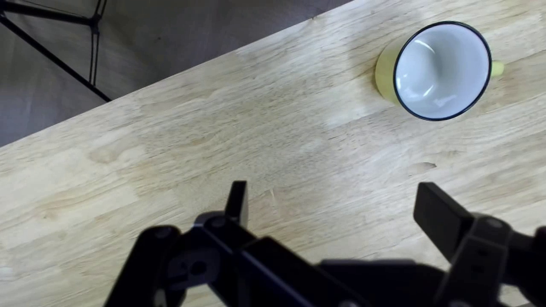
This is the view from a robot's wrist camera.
* **camera range to the cup at pixel column 443, row 70:** 0.377 meters.
* **the spot at pixel column 239, row 177 observed depth:** 0.435 meters.
* **closer to camera (the spot at pixel column 156, row 79 vs the spot at pixel column 223, row 158):** The spot at pixel column 223, row 158.
* **the spot at pixel column 522, row 213 or the spot at pixel column 473, row 229 in front:** The spot at pixel column 473, row 229.
* **depth to the spot at pixel column 428, row 47:** 0.375 meters.
